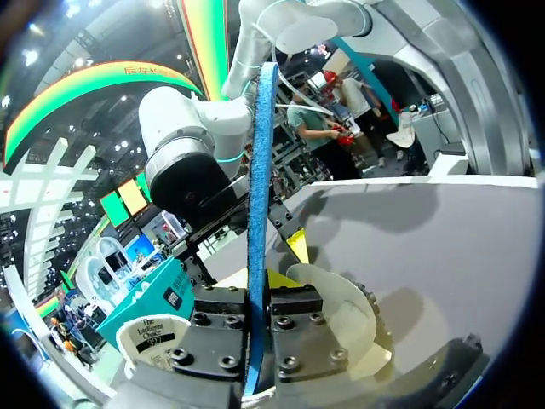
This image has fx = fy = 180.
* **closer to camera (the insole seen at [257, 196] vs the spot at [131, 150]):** the insole seen at [257, 196]
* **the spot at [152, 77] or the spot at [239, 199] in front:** the spot at [239, 199]
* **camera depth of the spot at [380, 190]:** 0.4 metres
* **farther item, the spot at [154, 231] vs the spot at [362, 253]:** the spot at [154, 231]
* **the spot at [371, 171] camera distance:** 2.3 metres
